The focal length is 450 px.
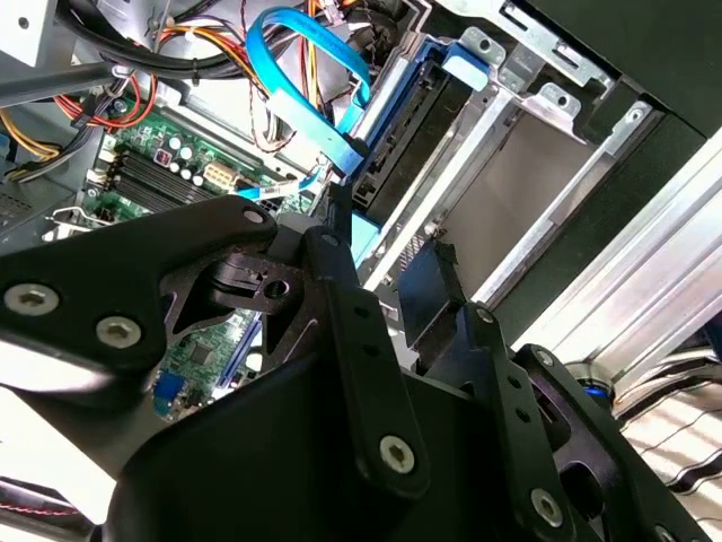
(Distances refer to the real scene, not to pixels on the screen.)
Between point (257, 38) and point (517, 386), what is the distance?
0.425ft

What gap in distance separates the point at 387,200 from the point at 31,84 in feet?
0.604

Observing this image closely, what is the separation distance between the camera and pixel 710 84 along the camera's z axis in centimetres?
14.7

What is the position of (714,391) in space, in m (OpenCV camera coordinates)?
(0.296, 0.102, 0.367)

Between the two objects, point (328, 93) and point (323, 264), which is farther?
point (328, 93)

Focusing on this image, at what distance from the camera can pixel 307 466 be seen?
6.4cm

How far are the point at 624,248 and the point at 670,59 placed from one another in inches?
10.05

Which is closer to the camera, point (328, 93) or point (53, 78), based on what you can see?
point (53, 78)

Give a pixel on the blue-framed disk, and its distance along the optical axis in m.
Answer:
(412,125), 0.176 m

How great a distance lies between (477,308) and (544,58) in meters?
0.091

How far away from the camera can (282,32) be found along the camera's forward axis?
0.239 m

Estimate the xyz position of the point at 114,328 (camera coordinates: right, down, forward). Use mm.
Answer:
(-36, 9, 65)

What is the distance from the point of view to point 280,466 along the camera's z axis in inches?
2.44

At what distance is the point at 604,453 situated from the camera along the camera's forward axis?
93mm

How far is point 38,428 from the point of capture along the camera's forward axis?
60 millimetres

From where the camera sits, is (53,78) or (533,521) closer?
(533,521)

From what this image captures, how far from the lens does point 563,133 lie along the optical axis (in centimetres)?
21.0

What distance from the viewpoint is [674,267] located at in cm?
36.9
